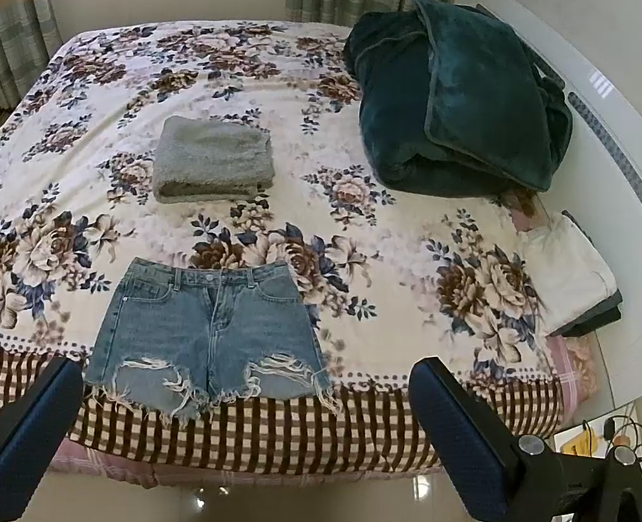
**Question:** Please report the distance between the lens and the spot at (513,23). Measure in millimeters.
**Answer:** 1212mm

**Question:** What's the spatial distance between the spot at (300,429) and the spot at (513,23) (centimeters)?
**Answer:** 158.5cm

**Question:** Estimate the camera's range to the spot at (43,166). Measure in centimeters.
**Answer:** 88.7cm

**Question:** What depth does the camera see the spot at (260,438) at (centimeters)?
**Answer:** 62.9cm

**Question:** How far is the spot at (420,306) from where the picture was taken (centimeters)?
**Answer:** 85.1cm

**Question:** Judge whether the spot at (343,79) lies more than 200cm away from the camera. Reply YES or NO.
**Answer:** NO

